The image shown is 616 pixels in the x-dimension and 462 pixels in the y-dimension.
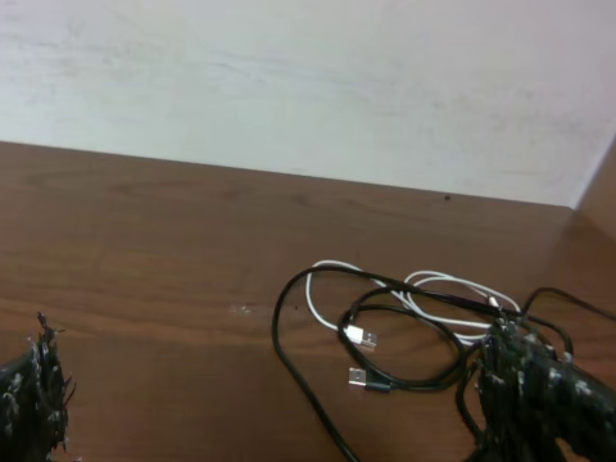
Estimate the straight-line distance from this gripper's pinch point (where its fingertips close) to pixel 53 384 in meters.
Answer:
0.05

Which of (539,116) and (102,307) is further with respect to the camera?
(539,116)

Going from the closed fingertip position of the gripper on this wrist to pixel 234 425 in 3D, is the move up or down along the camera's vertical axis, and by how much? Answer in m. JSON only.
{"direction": "down", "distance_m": 0.089}

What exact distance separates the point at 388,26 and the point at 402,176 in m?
0.22

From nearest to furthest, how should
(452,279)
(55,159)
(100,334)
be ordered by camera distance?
(100,334) < (452,279) < (55,159)

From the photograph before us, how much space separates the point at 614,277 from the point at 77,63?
713 millimetres

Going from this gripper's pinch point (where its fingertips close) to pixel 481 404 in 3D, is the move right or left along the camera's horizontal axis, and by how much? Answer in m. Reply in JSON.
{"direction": "right", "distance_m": 0.046}

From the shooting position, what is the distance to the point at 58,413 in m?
0.09

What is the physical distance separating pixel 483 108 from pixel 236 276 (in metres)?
0.45

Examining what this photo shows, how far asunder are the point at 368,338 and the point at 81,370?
0.728 feet

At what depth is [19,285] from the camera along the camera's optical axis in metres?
0.32

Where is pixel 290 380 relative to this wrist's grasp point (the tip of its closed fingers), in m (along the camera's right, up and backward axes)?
(-0.003, -0.073, -0.206)

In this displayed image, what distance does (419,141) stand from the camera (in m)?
0.64

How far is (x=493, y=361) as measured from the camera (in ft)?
0.30

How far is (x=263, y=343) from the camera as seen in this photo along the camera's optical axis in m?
0.33

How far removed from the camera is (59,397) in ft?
0.29

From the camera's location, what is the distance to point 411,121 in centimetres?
61.7

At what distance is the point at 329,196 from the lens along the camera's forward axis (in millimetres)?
583

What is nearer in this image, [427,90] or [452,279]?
[452,279]

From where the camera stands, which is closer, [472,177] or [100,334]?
[100,334]

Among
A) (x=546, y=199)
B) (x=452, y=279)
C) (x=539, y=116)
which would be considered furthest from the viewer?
(x=546, y=199)

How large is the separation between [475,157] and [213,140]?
1.298 ft

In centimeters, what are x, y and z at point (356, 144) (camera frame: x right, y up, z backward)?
(6.9, 12.7, -62.3)

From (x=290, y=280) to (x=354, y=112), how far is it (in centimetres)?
30.3

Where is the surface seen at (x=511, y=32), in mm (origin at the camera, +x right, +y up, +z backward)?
(265, 261, -574)

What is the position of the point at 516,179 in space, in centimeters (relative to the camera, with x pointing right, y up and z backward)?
(32.6, 8.2, -69.3)

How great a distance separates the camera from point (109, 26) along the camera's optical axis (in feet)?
1.61
